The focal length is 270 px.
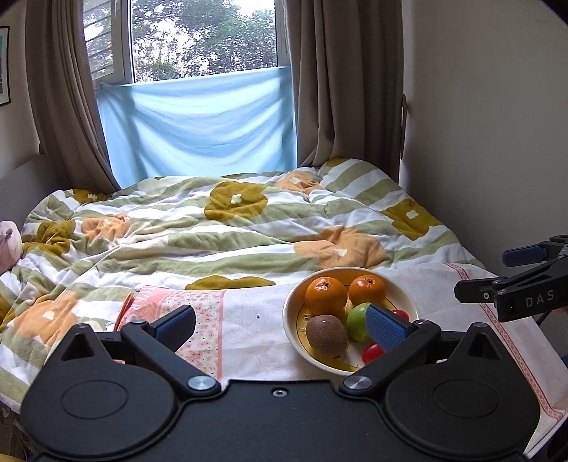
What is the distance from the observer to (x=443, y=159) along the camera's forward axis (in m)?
1.024

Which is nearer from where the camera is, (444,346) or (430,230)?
(444,346)

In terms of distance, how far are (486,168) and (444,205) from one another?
13.17 inches

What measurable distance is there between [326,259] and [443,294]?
39.7 cm

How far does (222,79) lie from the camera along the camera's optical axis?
4.077 feet

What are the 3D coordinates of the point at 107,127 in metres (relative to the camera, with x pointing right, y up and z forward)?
(-1.043, 0.724, 1.231)

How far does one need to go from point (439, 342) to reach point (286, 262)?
67.6 centimetres

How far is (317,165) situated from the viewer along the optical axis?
4.443ft

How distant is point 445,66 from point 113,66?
1763 mm

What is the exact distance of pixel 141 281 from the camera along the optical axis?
75.4cm

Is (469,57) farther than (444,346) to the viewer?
Yes

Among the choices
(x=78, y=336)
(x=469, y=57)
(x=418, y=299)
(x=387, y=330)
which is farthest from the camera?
(x=469, y=57)

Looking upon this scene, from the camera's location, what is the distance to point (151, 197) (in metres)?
1.158

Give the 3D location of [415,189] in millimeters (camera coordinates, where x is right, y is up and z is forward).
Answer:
(753, 317, 1307)

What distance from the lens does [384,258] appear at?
0.774m

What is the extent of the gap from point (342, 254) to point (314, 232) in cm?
14.1

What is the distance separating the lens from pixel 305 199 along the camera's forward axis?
1.023 meters

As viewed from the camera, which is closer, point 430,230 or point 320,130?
point 430,230

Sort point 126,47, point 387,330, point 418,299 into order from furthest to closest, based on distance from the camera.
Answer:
point 126,47
point 418,299
point 387,330

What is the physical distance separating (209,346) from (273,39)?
1.538 m

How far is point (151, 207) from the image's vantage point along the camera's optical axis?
3.526 feet

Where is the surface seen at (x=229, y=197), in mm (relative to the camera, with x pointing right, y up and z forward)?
(-204, 198, 1044)

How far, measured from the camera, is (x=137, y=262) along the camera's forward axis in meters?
0.810
